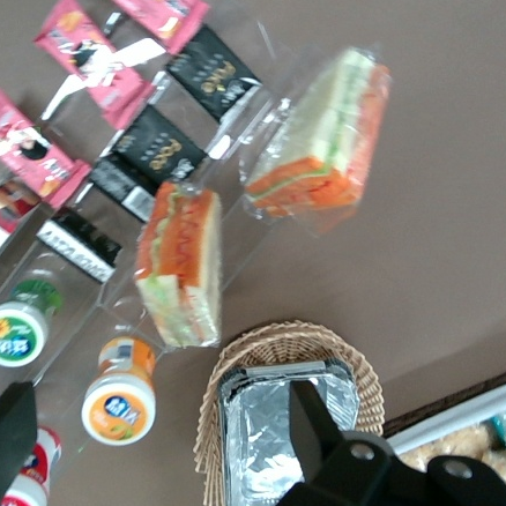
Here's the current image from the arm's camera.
* **distance from camera to the sandwich at column 183, row 266:** 29.2 cm.
* **fingertip centering move for the sandwich at column 183, row 266:** Right: 0.1 cm, up: 1.4 cm.
